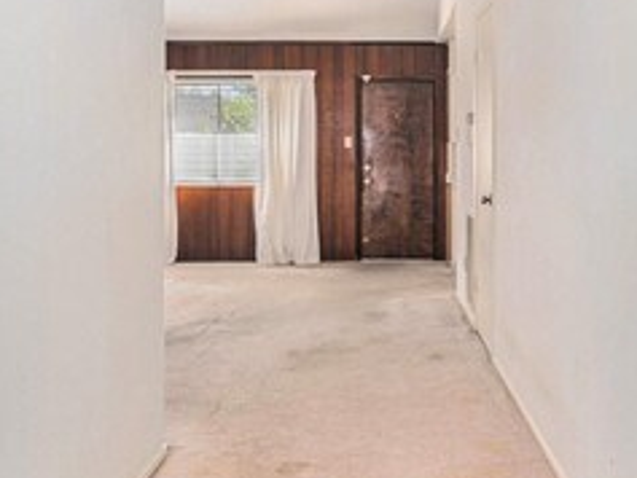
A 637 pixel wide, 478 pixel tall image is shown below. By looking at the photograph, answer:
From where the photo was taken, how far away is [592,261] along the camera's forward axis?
2073 millimetres

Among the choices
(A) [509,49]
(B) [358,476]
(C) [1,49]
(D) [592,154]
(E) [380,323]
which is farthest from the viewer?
(E) [380,323]

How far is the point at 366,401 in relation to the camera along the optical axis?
3363 mm

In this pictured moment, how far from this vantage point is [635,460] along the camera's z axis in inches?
68.2

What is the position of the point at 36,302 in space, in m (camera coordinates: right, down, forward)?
(-0.63, 0.14, 1.83)

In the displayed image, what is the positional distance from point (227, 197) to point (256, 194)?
0.34 meters

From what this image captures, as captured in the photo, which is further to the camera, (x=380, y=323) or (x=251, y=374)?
(x=380, y=323)

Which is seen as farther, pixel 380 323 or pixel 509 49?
pixel 380 323

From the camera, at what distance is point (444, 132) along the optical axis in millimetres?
7446

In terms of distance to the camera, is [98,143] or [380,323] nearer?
[98,143]

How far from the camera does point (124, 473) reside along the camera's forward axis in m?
2.42

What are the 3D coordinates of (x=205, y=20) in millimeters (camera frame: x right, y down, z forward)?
(-1026, -2084, 7123)

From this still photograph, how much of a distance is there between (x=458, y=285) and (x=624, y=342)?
12.2ft

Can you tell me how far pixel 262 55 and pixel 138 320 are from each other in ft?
17.9

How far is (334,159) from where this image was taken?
7.60 metres

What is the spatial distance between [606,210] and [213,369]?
2493mm

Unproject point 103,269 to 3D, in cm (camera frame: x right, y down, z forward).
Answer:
(-60, 8, 223)

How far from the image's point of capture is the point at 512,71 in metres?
3.23

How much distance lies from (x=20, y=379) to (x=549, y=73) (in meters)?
1.89

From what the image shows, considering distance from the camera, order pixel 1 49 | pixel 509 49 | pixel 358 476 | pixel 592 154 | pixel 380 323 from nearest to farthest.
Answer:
pixel 1 49 < pixel 592 154 < pixel 358 476 < pixel 509 49 < pixel 380 323

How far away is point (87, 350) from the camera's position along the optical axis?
2.12 meters

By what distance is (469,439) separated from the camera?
9.38ft

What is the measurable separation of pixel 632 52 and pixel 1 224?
4.83 feet
